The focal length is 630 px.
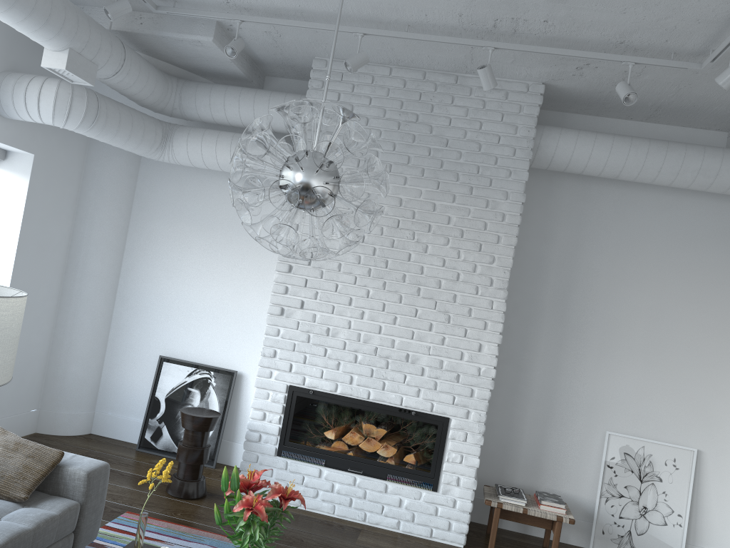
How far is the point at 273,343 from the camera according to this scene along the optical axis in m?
4.55

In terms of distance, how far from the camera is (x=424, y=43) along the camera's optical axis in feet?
13.3

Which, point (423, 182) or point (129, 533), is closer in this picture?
point (129, 533)

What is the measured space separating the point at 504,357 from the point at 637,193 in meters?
1.60

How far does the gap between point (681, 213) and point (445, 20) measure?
7.88ft

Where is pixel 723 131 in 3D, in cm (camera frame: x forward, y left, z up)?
(470, -266, 106)

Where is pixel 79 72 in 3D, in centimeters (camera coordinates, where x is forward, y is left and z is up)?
(389, 176, 124)

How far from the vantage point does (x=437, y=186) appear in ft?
14.5

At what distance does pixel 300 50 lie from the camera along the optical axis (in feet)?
14.9

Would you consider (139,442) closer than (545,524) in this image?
No

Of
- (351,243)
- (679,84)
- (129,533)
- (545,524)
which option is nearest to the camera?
(351,243)

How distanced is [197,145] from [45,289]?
1.66m

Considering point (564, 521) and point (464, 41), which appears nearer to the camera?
point (464, 41)

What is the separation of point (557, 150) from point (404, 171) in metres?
1.07

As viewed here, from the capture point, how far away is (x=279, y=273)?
459 cm

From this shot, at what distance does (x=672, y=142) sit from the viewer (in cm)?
436

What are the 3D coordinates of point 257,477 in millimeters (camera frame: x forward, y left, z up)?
(2182, 370, -702)

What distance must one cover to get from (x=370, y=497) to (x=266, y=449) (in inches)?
32.0

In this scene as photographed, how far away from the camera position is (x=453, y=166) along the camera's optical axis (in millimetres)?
4410

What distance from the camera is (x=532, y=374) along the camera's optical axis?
15.9ft

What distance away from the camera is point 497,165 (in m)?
4.36

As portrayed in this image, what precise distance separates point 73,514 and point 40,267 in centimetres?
256

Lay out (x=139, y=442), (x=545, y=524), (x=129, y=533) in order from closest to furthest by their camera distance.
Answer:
(x=129, y=533) → (x=545, y=524) → (x=139, y=442)
